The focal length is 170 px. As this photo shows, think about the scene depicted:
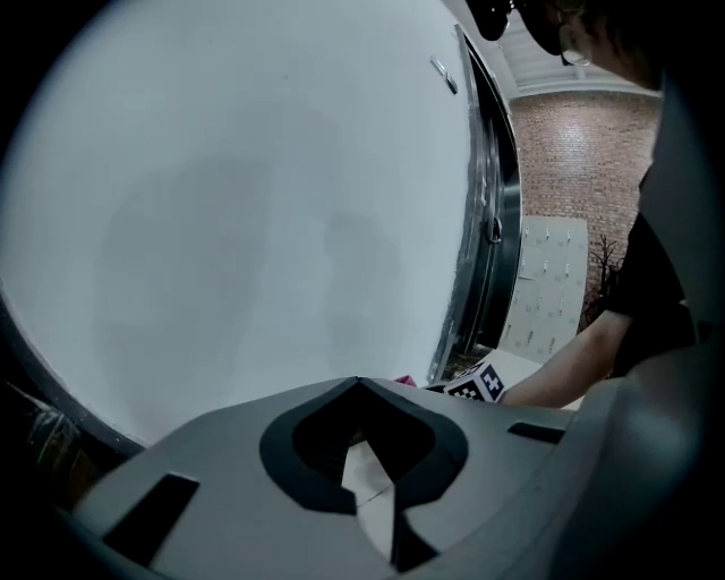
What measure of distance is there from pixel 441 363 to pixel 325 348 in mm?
430

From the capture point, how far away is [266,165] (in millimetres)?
168

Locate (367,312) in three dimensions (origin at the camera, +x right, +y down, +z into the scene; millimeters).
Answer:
(12, 50, 302)

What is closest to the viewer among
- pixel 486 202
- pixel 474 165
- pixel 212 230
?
pixel 212 230

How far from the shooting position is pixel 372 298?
0.303 meters

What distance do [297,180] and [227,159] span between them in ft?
0.297

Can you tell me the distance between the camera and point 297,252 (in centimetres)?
21.3

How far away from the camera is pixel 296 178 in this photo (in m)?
0.193

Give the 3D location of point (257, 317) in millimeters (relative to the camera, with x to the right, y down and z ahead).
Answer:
(-130, 43, 195)

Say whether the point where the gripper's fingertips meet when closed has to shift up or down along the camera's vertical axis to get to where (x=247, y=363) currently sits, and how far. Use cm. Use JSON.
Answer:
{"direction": "down", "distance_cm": 5.2}

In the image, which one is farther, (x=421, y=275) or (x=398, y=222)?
(x=421, y=275)

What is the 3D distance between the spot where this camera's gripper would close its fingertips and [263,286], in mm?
161

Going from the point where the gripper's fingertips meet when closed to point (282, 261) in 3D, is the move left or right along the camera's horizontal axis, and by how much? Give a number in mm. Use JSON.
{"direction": "left", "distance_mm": 106}

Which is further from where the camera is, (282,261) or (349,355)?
(349,355)

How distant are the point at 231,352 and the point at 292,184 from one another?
0.230m

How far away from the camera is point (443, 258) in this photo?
0.436m

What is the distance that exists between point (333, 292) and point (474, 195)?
59.1 cm

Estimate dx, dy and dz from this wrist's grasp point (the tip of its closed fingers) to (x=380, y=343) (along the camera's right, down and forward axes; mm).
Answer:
(32, 69, 227)

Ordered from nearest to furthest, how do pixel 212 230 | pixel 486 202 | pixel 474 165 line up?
1. pixel 212 230
2. pixel 474 165
3. pixel 486 202

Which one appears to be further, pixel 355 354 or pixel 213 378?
pixel 355 354

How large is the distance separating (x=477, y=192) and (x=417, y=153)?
0.338m

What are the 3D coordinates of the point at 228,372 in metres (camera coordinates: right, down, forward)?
(-0.174, 0.116, 0.176)

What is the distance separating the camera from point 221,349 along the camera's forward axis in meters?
0.170

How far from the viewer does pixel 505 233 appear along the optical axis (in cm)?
170.2

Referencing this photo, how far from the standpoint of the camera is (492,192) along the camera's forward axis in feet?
3.700

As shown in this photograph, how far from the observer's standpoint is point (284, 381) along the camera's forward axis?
0.226m

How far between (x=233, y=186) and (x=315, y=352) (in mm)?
252
